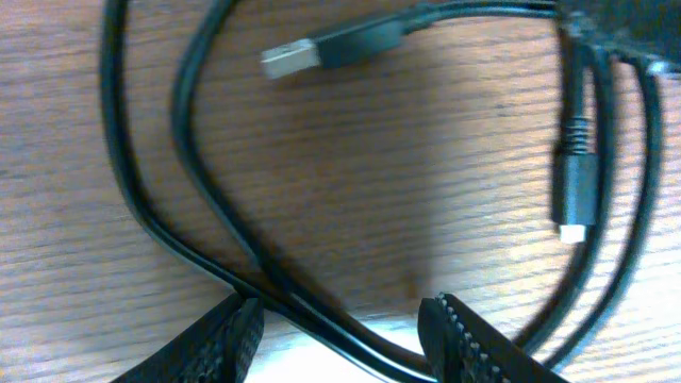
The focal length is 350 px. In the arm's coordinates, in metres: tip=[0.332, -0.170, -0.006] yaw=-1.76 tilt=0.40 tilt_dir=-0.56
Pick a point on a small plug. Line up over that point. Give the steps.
Small plug: pixel (576, 202)
Where the gripper would land: (336, 304)
Gap right in the image ≈ 0.073 m
Gap up in the image ≈ 0.030 m
Image right, in the arm's axes = (cos(yaw), sin(yaw)) = (cos(-1.76), sin(-1.76)) = (-0.188, -0.982)
Image up, in the arm's axes = (-sin(yaw), cos(yaw)) = (0.982, -0.188)
Move = gap right · image right + gap up · image up = 0.073 · (-0.188, -0.982) + 0.030 · (0.982, -0.188) = (0.016, -0.077) m
Target = tip + move = (0.332, -0.170) + (0.016, -0.077) = (0.348, -0.247) m
Length of the move = √(0.016² + (-0.077)²) = 0.079 m
Lined up before moving (within 0.02 m)? 0.079 ≥ 0.02, so no
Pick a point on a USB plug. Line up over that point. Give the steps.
USB plug: pixel (293, 59)
Where the gripper would land: (336, 304)
Gap right in the image ≈ -0.012 m
Gap up in the image ≈ 0.069 m
Image right, in the arm's axes = (cos(yaw), sin(yaw)) = (cos(-1.76), sin(-1.76)) = (-0.188, -0.982)
Image up, in the arm's axes = (-sin(yaw), cos(yaw)) = (0.982, -0.188)
Move = gap right · image right + gap up · image up = -0.012 · (-0.188, -0.982) + 0.069 · (0.982, -0.188) = (0.070, -0.001) m
Target = tip + move = (0.332, -0.170) + (0.070, -0.001) = (0.402, -0.171) m
Length of the move = √(0.070² + (-0.001)²) = 0.070 m
Lined up before moving (within 0.02 m)? 0.070 ≥ 0.02, so no
